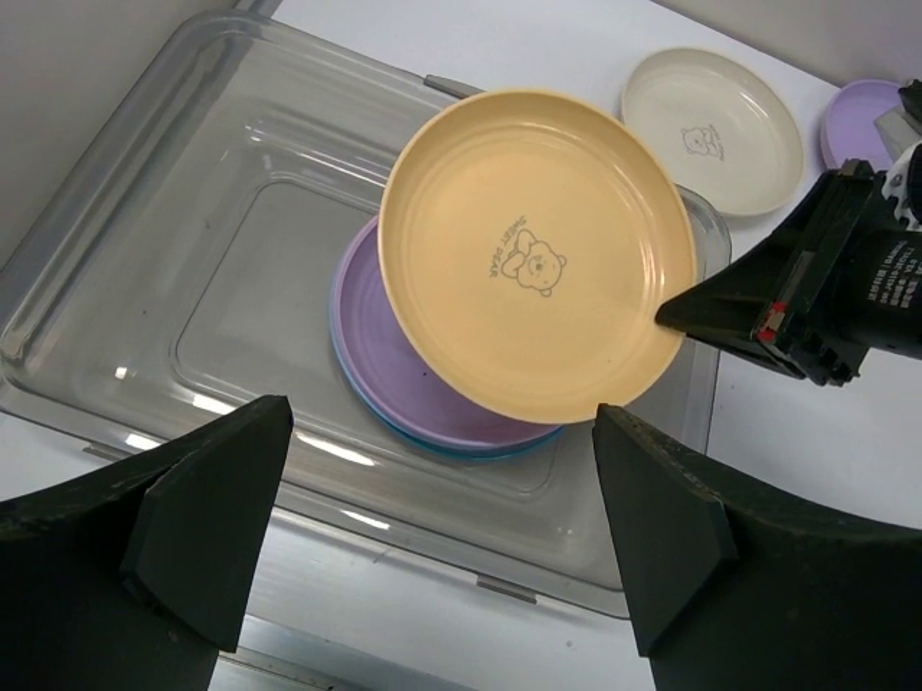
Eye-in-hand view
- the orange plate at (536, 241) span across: 18.6 centimetres
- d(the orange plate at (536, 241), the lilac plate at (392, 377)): 13.2 centimetres
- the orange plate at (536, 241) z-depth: 34.1 centimetres
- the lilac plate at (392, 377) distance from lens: 38.4 centimetres
